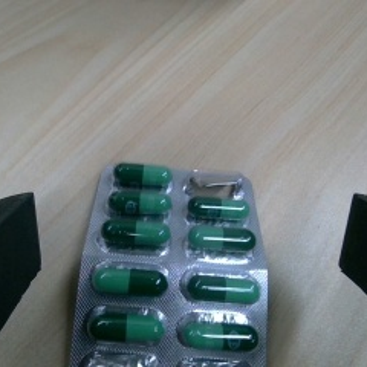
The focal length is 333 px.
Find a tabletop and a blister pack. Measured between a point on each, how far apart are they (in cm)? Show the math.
Tabletop: at (311, 84), depth: about 15.7 cm
Blister pack: at (173, 268), depth: about 10.4 cm
Difference in the image plane: about 10.0 cm
Depth difference = 15.7 - 10.4 = 5.3 cm
Total distance = sqrt(difference in the image plane^2 + depth difference^2) = sqrt(10.0^2 + 5.3^2) = 11.3 cm
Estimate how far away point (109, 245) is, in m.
0.107
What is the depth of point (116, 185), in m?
0.122
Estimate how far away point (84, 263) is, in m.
0.104
